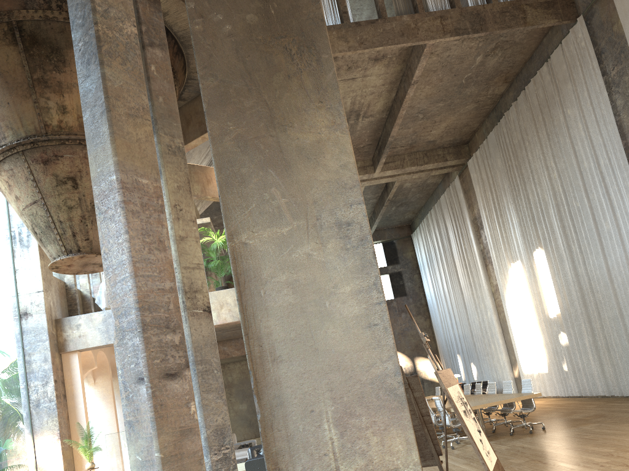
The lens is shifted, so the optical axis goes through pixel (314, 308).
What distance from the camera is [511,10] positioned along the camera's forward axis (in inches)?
488

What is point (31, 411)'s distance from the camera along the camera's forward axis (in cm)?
1033

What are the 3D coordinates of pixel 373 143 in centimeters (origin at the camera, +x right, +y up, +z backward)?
(198, 556, -1819)

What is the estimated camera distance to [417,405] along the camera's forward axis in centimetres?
596

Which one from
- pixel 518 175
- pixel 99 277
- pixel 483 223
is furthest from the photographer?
pixel 483 223

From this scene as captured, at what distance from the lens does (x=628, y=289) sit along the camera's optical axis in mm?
12242

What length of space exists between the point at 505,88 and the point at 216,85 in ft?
47.3

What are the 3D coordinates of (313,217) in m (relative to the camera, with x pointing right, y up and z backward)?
(-0.01, 0.70, -4.13)

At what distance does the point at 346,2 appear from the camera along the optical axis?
41.2 ft

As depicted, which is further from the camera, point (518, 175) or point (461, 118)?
point (461, 118)

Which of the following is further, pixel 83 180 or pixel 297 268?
pixel 83 180

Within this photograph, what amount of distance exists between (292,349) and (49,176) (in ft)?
13.3

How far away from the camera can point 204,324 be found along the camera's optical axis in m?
5.17

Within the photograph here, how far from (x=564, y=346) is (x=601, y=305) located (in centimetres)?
236

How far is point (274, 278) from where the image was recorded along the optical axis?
4.03 metres

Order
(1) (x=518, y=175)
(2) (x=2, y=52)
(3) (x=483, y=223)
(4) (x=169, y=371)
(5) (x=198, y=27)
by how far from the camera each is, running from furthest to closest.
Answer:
(3) (x=483, y=223) > (1) (x=518, y=175) > (2) (x=2, y=52) > (5) (x=198, y=27) > (4) (x=169, y=371)

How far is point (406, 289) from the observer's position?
28.5m

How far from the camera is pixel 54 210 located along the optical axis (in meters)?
6.27

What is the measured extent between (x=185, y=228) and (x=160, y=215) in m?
1.85

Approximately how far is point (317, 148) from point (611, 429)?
7.79 m

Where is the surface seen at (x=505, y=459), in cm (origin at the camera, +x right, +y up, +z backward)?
(297, -234, -837)

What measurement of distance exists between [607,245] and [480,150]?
23.3ft

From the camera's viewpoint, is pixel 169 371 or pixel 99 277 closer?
pixel 169 371
